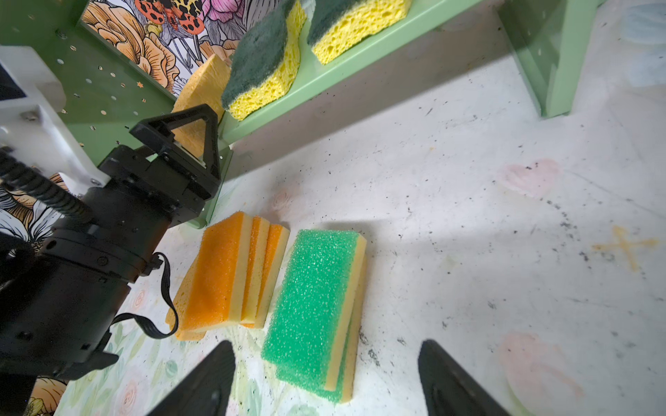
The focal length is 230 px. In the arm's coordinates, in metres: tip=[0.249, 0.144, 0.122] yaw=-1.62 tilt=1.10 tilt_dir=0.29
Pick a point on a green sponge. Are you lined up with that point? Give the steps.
Green sponge: at (306, 335)
Where the gripper would land if lowered straight down: (407, 359)
Offset right in the picture ≈ -0.065 m
Offset up in the picture ≈ 0.016 m
Picture right, in the arm's axes = (cos(yaw), sin(yaw)) = (cos(-1.62), sin(-1.62)) = (-0.049, -0.999)
Picture up, in the arm's axes = (-sin(yaw), cos(yaw)) = (0.999, -0.049)
Move = offset right × picture right + offset up × picture up = -0.065 × (-0.049, -0.999) + 0.016 × (0.999, -0.049) = (0.019, 0.064) m
New position = tip + move = (0.249, 0.144) + (0.019, 0.064) = (0.268, 0.208) m
Distance to move = √(0.019² + 0.064²) = 0.067 m
Lined up (within 0.02 m)? 0.067 ≥ 0.02, so no
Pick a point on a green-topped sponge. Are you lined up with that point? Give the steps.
Green-topped sponge: at (267, 55)
Where the gripper would land if lowered straight down: (407, 359)
Offset right in the picture ≈ -0.030 m
Offset up in the picture ≈ 0.191 m
Picture right, in the arm's axes = (cos(yaw), sin(yaw)) = (cos(-1.62), sin(-1.62)) = (-0.049, -0.999)
Picture up, in the arm's axes = (-sin(yaw), cos(yaw)) = (0.999, -0.049)
Move = offset right × picture right + offset up × picture up = -0.030 × (-0.049, -0.999) + 0.191 × (0.999, -0.049) = (0.192, 0.021) m
New position = tip + move = (0.249, 0.144) + (0.192, 0.021) = (0.441, 0.165) m
Distance to move = √(0.192² + 0.021²) = 0.193 m
Lined up (within 0.02 m)? 0.193 ≥ 0.02, so no
